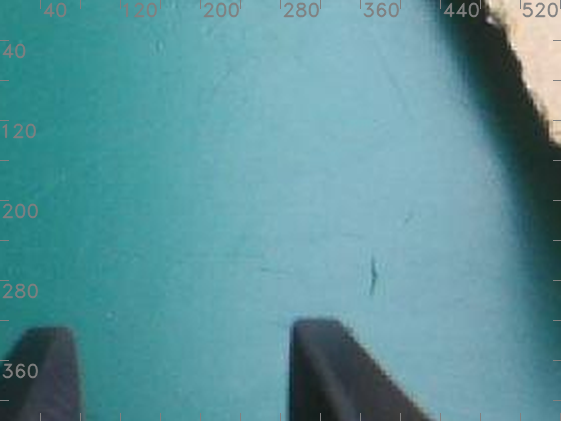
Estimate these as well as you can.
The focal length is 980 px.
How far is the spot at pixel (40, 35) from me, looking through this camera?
22.0 cm.
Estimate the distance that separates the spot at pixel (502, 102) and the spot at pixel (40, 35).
10.5 cm.
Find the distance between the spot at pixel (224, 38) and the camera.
22.4 cm.
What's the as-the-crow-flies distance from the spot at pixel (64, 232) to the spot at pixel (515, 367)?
9.6 cm.
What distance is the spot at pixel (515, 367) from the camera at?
20.8 cm.
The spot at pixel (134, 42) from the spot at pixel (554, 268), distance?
10.3 cm.
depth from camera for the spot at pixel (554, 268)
21.6 cm.
